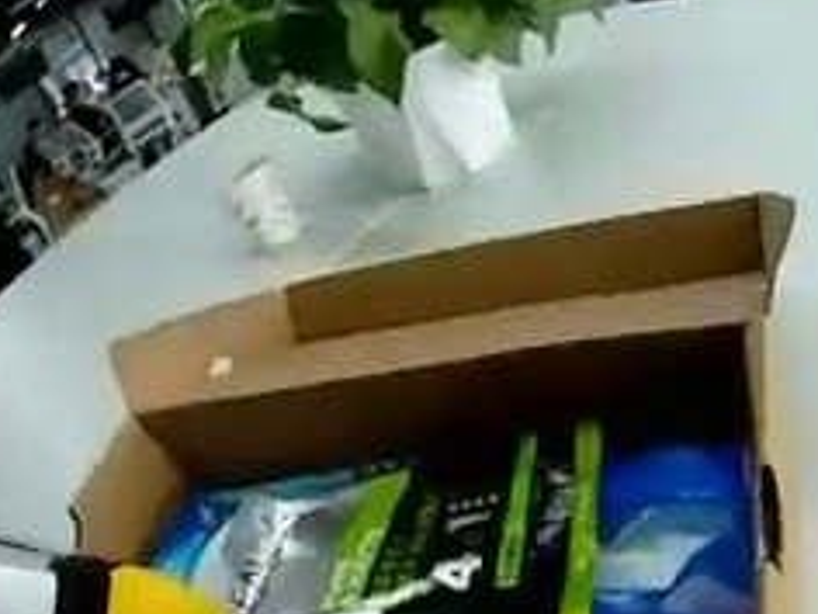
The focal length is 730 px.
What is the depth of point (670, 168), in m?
0.525
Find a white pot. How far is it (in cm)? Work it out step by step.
Position in the image: (431, 140)
Edge pixels: (372, 156), (500, 80)
Span in the image = √((500 - 372)² + (156 - 80)²) = 149 px
True span ≈ 13.9 cm
Distance from the camera = focal length × true span / span in the image = 730 × 13.9 / 149 = 68.1 cm
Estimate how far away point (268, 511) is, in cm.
28.9
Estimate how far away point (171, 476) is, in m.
0.338
